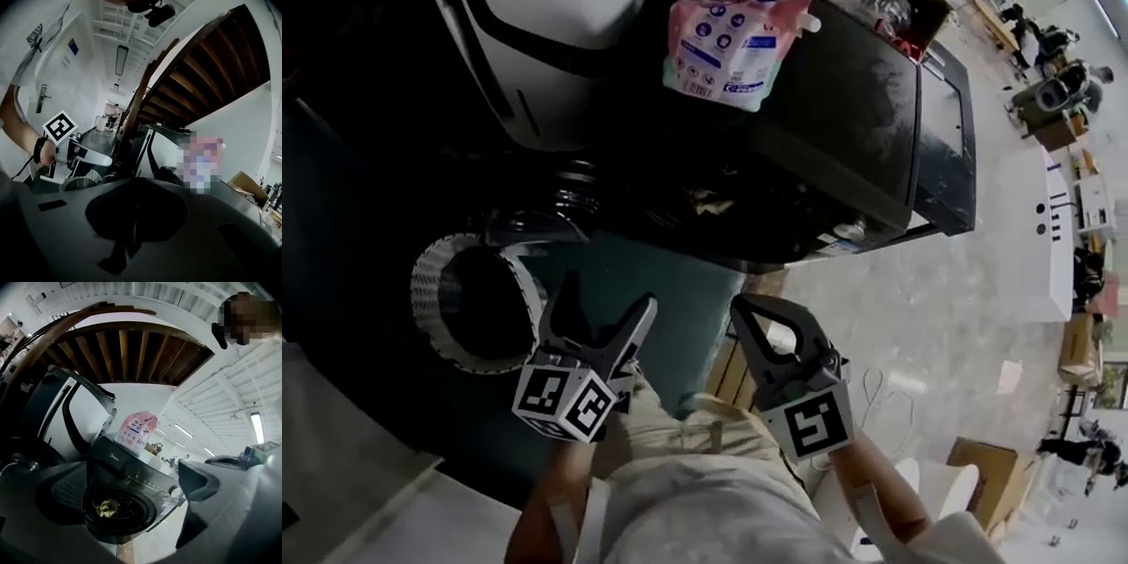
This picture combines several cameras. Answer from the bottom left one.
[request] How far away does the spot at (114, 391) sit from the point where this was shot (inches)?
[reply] The spot at (114, 391) sits about 67.0 inches away.
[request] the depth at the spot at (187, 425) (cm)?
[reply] About 338.4 centimeters from the camera.
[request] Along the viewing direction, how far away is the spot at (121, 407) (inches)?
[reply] Depth: 68.5 inches.
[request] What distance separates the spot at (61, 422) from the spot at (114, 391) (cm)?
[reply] Close to 147.6 centimeters.
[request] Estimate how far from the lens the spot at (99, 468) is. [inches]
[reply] Somewhere near 13.0 inches.
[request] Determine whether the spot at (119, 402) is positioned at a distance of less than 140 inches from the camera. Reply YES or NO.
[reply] YES
